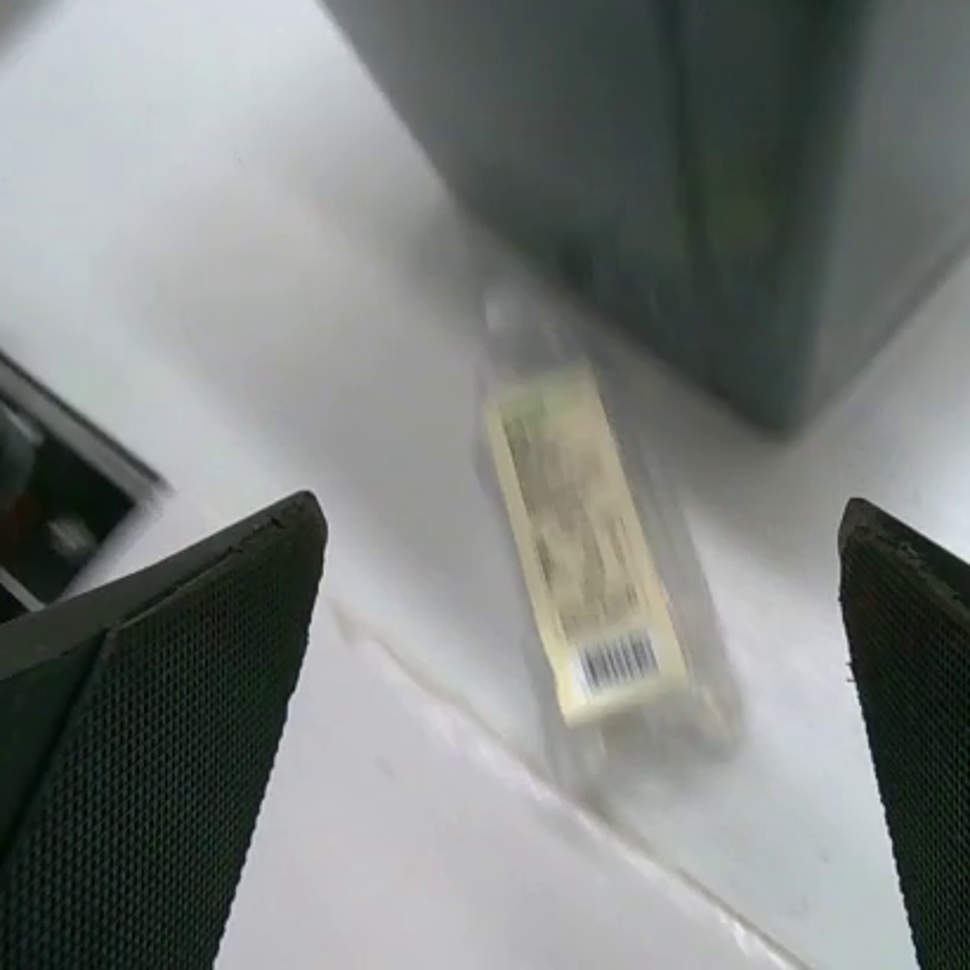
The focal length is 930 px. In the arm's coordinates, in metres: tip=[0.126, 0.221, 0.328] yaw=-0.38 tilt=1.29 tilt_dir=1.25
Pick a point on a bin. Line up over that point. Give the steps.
Bin: pixel (739, 79)
Going straight down, the gripper lands at: (726, 703)
Error right in the image ≈ 0.030 m
Error up in the image ≈ 0.101 m
Image right, in the arm's axes = (cos(yaw), sin(yaw)) = (cos(-0.38), sin(-0.38)) = (0.929, -0.371)
Image up, in the arm's axes = (-sin(yaw), cos(yaw)) = (0.371, 0.929)
Move = error right × image right + error up × image up = 0.030 × (0.929, -0.371) + 0.101 × (0.371, 0.929) = (0.065, 0.083) m
Target = tip + move = (0.126, 0.221) + (0.065, 0.083) = (0.191, 0.304) m
Length of the move = √(0.065² + 0.083²) = 0.105 m
Lined up to begin with (within 0.02 m)? 0.105 ≥ 0.02, so no
